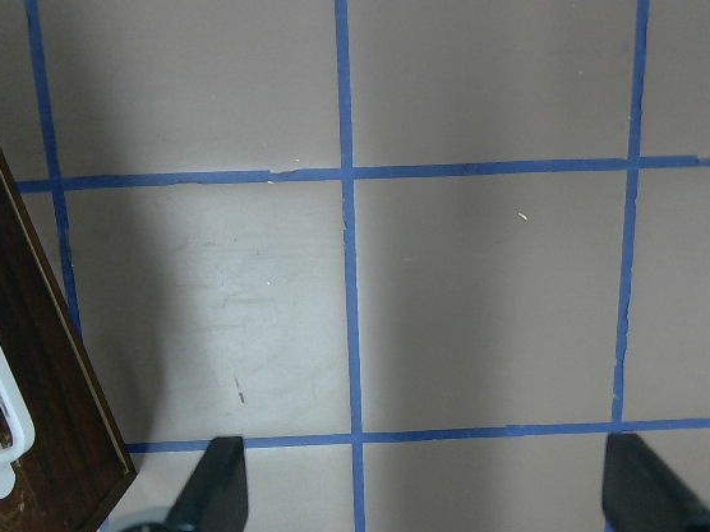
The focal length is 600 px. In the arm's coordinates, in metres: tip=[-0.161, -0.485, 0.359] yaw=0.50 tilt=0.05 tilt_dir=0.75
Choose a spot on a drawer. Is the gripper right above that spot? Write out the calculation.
Drawer: pixel (58, 382)
Spot straight below the gripper: (383, 269)
Offset right in the picture: about -0.252 m
Offset up in the picture: about -0.074 m
Picture right, in the arm's axes = (cos(yaw), sin(yaw)) = (cos(0.50), sin(0.50)) = (0.878, 0.479)
Picture up, in the arm's axes = (-sin(yaw), cos(yaw)) = (-0.479, 0.878)
Move = offset right * picture right + offset up * picture up = -0.252 * (0.878, 0.479) + (-0.074) * (-0.479, 0.878) = (-0.186, -0.186) m
Target = tip + move = (-0.161, -0.485) + (-0.186, -0.186) = (-0.347, -0.671) m
Distance to move = sqrt((-0.186)^2 + (-0.186)^2) = 0.263 m
Lined up (within 0.02 m)? 0.263 >= 0.02, so no
